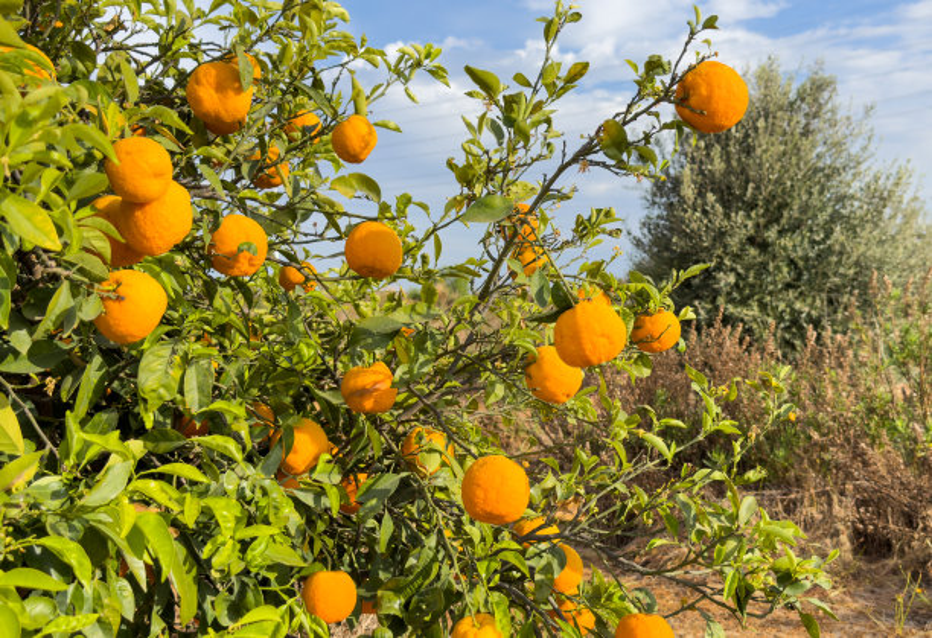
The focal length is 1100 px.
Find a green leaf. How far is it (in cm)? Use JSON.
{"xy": [180, 471], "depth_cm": 94.5}
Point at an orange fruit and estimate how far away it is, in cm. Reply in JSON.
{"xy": [220, 95], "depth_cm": 108.0}
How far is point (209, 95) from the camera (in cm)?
107.7
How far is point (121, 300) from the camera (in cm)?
94.9
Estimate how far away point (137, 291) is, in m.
0.96
